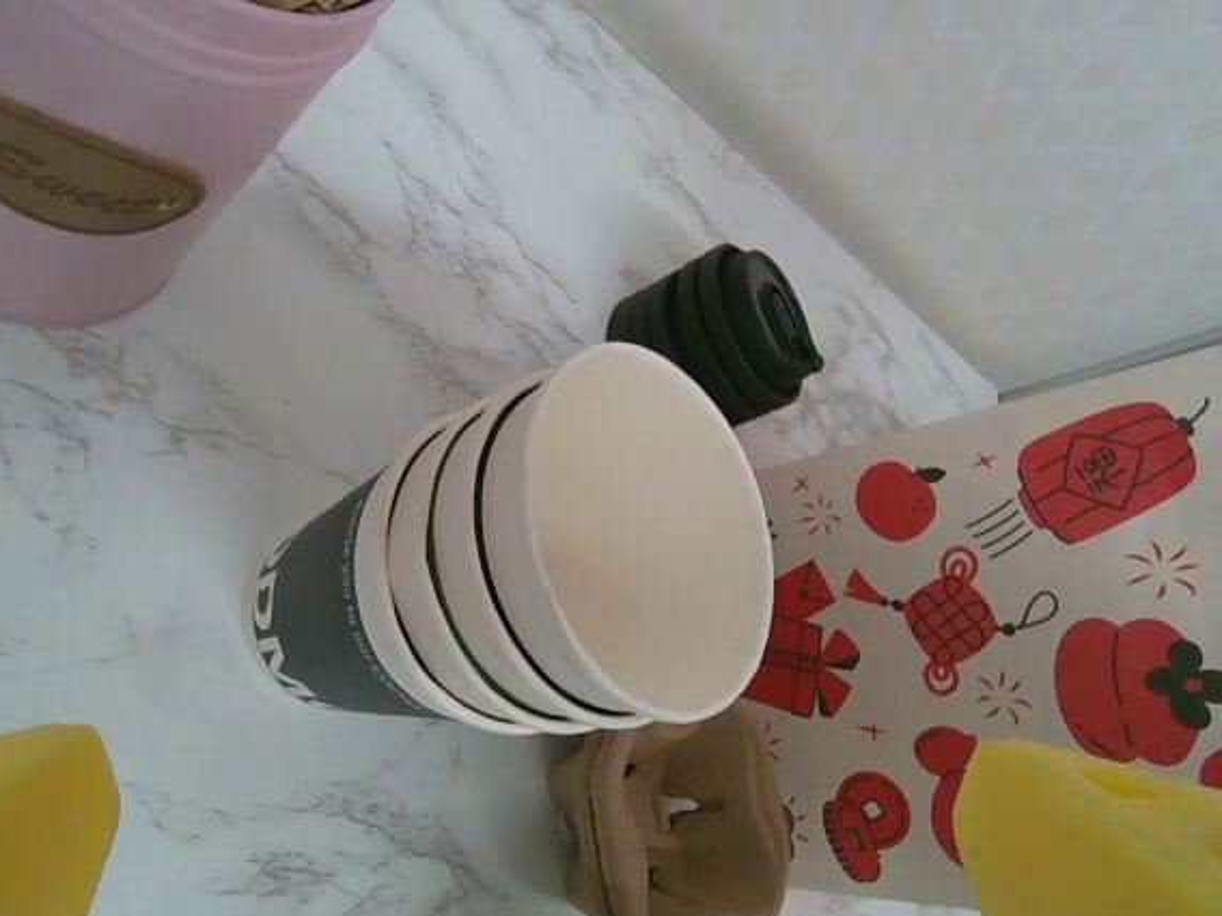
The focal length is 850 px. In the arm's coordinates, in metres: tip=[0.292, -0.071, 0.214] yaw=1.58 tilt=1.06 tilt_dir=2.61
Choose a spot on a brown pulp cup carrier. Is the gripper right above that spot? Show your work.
Brown pulp cup carrier: pixel (673, 807)
Spot straight below the gripper: (57, 786)
Error right in the picture ≈ 0.250 m
Error up in the picture ≈ -0.003 m
Picture right, in the arm's axes = (cos(yaw), sin(yaw)) = (cos(1.58), sin(1.58)) = (-0.009, 1.000)
Picture up, in the arm's axes = (-sin(yaw), cos(yaw)) = (-1.000, -0.009)
Move = error right × picture right + error up × picture up = 0.250 × (-0.009, 1.000) + (-0.003) × (-1.000, -0.009) = (0.001, 0.250) m
Goal = tip + move = (0.292, -0.071) + (0.001, 0.250) = (0.293, 0.179) m
Distance to move = √(0.001² + 0.250²) = 0.250 m
Lined up (within 0.02 m)? 0.250 ≥ 0.02, so no
